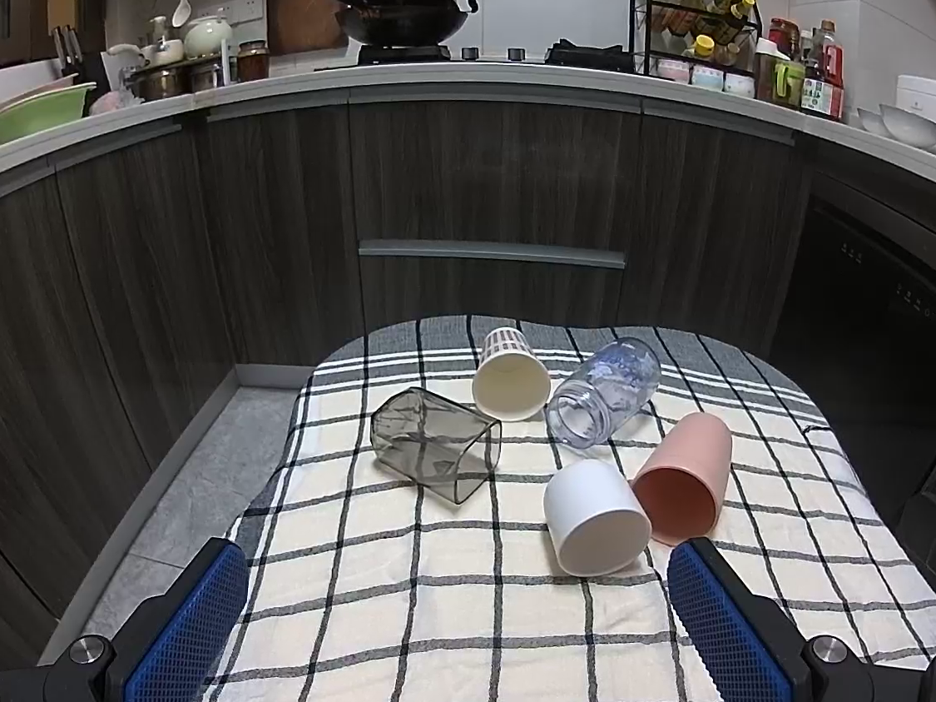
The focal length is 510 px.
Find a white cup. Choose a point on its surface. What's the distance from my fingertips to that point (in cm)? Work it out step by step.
Where the fingertips would meet: at (454, 531), depth: about 13.1 cm
White cup: at (599, 529), depth: about 32.4 cm
Ahead = object depth - fingertip depth = 32.4 - 13.1 = 19.3 cm
Right of the fingertips: about 9.6 cm
Down from the fingertips: about 5.2 cm
Total distance = sqrt(ahead^2 + right^2 + down^2) = sqrt(19.3^2 + 9.6^2 + 5.2^2) = 22.2 cm
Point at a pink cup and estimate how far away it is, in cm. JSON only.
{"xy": [678, 484], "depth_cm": 37.3}
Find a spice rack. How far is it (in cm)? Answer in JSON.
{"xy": [655, 13], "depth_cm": 104.9}
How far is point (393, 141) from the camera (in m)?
0.971
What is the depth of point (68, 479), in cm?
70.9
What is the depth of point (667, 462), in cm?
35.2
